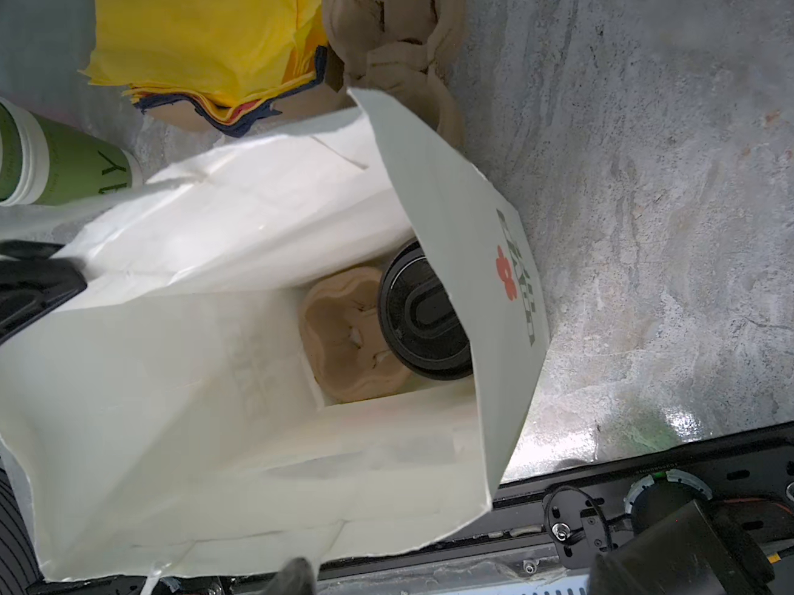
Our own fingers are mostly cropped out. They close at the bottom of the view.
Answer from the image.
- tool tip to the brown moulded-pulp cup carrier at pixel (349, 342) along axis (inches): 11.0
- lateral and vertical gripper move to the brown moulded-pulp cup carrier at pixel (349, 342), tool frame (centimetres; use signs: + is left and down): (9.0, 7.6)
